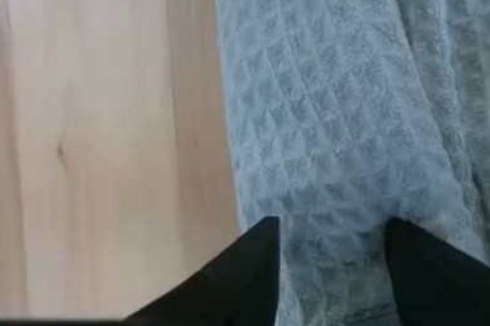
[INFO] EE-frame vertical error the grey waffle towel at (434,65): up: 0.045 meters
[INFO] the grey waffle towel offset left or right of the jaws: right: 0.023 meters
[INFO] the grey waffle towel depth (from camera): 0.107 meters
